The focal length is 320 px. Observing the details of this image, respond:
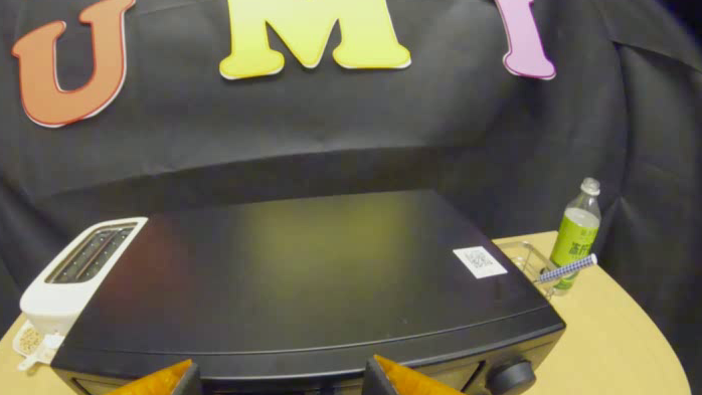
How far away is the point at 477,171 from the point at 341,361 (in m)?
0.63

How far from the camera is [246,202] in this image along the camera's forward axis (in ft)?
1.89

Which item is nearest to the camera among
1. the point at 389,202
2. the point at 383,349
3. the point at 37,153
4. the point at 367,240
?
the point at 383,349

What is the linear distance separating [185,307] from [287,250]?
9.5 centimetres

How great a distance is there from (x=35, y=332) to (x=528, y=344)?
0.62 metres

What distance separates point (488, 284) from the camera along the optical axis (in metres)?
0.20

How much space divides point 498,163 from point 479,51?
0.950 ft

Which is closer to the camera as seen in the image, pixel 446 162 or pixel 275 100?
pixel 275 100

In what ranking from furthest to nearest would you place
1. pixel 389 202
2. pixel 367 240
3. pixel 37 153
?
pixel 37 153 > pixel 389 202 > pixel 367 240

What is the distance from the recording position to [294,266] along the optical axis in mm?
227

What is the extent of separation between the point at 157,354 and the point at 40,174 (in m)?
0.61

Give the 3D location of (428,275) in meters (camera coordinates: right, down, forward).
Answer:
(0.056, 0.061, 0.217)

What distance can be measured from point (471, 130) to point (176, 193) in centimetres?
60.7

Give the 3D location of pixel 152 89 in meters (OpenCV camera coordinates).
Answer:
(-0.337, -0.239, 0.471)

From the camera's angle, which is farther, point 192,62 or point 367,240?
point 192,62

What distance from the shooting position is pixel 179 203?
0.54 metres

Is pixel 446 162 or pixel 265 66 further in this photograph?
pixel 446 162

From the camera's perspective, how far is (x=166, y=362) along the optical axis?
5.15 inches

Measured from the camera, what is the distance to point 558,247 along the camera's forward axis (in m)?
0.41

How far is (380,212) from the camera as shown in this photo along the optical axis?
12.49 inches

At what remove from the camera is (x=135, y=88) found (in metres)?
0.46

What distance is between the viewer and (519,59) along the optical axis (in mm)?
605

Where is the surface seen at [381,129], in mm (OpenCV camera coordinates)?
(61, -149, 601)
